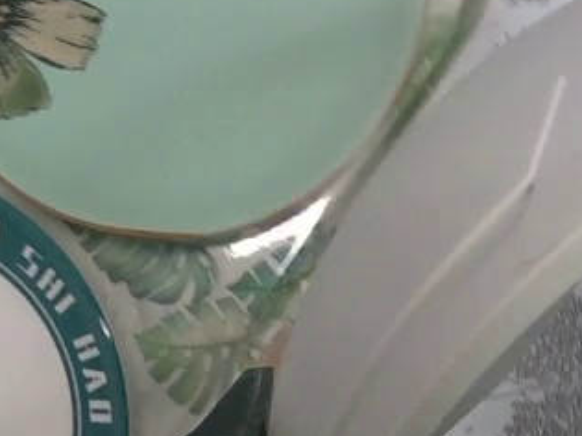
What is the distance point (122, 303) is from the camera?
292mm

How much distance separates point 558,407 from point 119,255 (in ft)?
0.623

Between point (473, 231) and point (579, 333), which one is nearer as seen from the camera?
point (473, 231)

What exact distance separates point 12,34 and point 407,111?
159mm

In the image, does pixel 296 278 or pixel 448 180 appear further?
pixel 296 278

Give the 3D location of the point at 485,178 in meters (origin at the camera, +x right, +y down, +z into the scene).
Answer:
(0.020, -0.004, 0.073)

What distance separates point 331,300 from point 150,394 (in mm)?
218

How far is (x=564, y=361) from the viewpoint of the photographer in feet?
0.951

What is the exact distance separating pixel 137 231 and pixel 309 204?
0.069 m

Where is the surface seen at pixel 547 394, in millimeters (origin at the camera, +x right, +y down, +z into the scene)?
(106, 72, 288)

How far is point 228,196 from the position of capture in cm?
27.8

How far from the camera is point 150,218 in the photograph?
0.275m

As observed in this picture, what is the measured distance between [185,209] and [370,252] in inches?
7.83

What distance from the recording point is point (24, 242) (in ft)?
0.906

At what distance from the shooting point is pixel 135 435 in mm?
285

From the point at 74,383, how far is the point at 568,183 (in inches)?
9.74

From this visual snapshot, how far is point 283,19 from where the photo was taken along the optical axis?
296 mm

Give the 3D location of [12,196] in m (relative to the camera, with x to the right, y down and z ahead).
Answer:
(-0.108, -0.008, 0.284)

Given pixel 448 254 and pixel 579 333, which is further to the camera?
pixel 579 333

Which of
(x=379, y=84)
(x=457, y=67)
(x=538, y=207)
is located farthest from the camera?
(x=457, y=67)

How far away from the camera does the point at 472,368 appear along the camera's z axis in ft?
0.220

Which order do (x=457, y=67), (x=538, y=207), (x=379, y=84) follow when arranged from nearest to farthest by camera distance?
(x=538, y=207) < (x=379, y=84) < (x=457, y=67)

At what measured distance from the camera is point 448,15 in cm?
30.5
